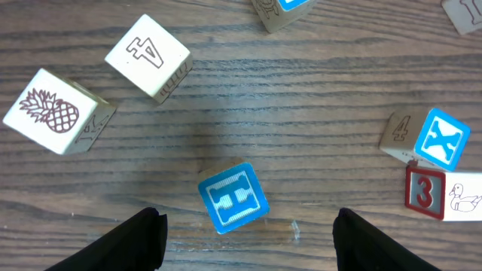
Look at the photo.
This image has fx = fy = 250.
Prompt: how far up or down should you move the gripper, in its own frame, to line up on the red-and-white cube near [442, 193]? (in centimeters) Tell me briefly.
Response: It's 2.4 centimeters down in the gripper's frame.

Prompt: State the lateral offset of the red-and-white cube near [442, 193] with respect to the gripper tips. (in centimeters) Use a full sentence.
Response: For the fingers to line up with the red-and-white cube near [442, 193], the hand should shift 12.3 centimeters to the right.

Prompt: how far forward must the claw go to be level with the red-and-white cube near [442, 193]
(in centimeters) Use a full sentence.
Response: Along the tool axis, the red-and-white cube near [442, 193] sits beyond the tool tip by 4.6 centimeters.

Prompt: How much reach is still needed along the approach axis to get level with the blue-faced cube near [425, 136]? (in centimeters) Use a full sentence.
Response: The forward offset of the blue-faced cube near [425, 136] from the gripper's fingertips along the tool axis is 5.8 centimeters.

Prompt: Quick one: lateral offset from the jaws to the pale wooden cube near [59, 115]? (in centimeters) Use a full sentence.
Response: The left-right offset of the pale wooden cube near [59, 115] with respect to the end effector is 8.5 centimeters to the left.

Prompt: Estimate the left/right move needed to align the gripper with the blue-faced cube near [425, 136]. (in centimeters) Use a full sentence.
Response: For the fingers to line up with the blue-faced cube near [425, 136], the hand should shift 10.9 centimeters to the right.

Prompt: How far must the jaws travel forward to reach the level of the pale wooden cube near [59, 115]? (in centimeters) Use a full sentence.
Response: In the pointing direction, the distance still to close between the jaws and the pale wooden cube near [59, 115] is 3.5 centimeters.

